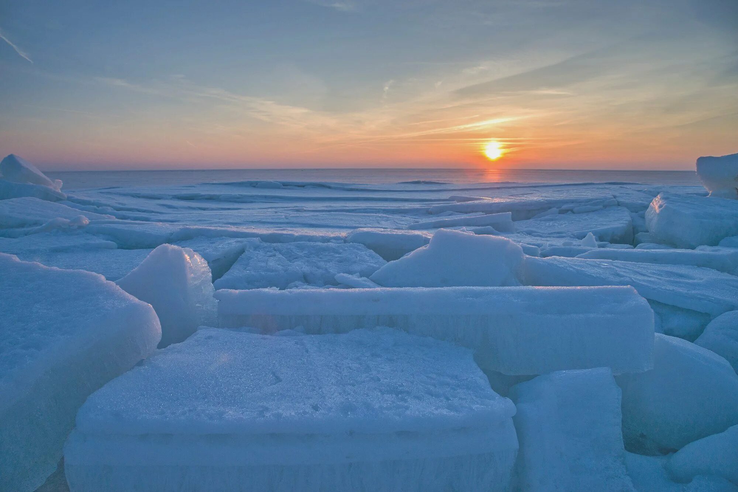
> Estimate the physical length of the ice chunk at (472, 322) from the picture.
1.60 m
